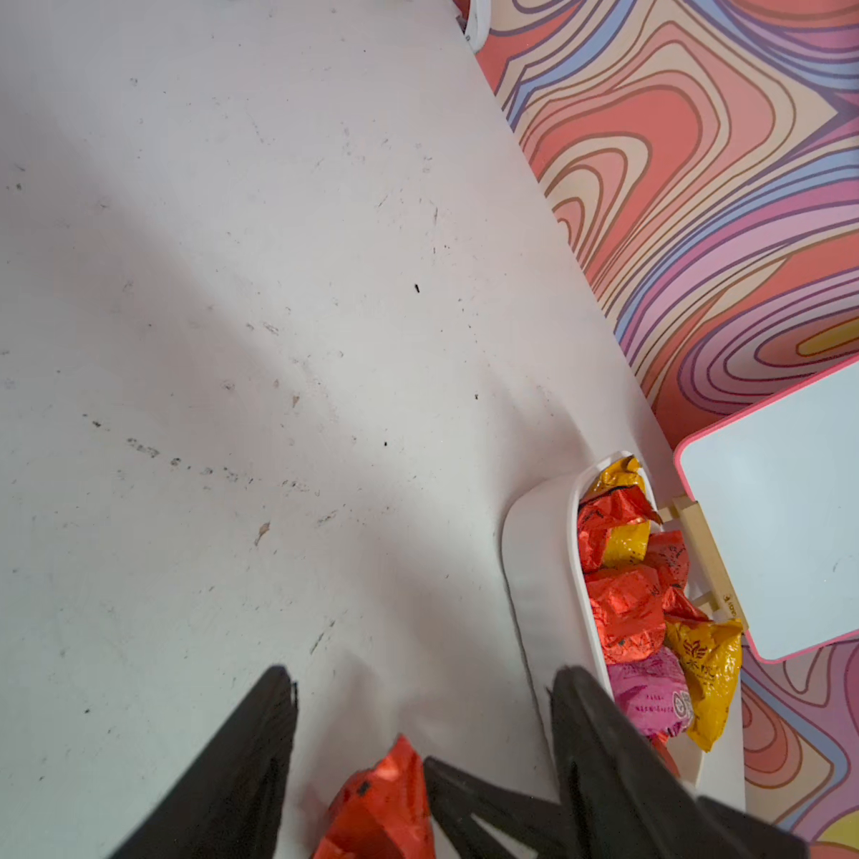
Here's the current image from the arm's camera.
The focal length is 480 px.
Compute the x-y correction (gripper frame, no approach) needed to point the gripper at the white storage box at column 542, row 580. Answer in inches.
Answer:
Shift 3 in to the right and 6 in down.
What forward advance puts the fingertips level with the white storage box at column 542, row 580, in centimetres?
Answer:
About 18 cm.
